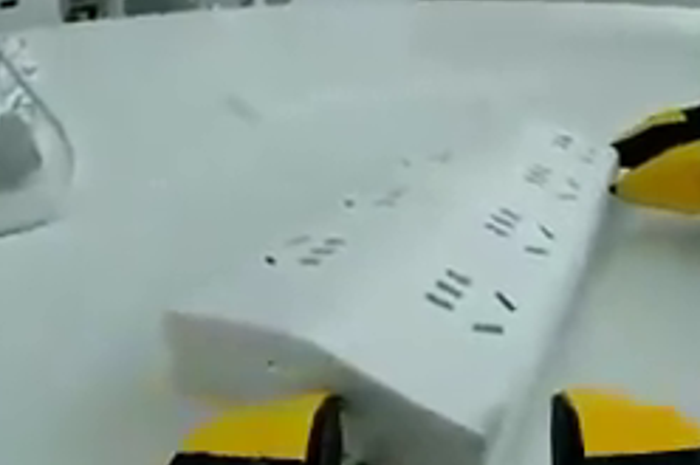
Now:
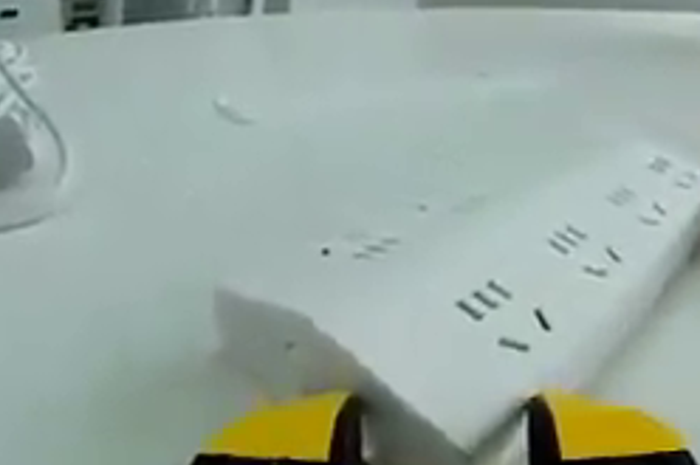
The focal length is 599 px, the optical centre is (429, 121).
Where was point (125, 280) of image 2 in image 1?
[137, 287]
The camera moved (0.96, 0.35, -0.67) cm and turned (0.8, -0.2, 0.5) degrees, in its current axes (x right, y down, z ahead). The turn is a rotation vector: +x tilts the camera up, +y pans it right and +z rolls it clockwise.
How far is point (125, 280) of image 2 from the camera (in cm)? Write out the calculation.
In image 1: (137, 287)
Lens distortion: too large to triangulate
Depth ≈ 18.7 cm
